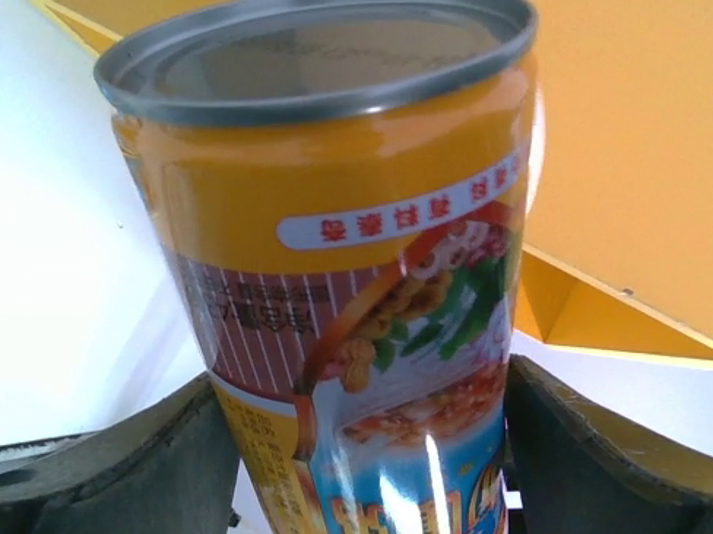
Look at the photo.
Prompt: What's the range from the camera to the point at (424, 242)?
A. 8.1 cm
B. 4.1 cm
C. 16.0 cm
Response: A

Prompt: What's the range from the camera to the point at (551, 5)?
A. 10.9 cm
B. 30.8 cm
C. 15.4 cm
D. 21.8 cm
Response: D

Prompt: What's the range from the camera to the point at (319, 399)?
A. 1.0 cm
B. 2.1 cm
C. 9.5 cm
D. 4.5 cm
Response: C

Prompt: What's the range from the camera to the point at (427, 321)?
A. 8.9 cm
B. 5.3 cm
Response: A

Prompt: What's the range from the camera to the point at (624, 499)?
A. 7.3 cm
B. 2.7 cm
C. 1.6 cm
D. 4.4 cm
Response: A

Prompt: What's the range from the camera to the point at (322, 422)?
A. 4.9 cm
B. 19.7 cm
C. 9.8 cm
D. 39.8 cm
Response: C

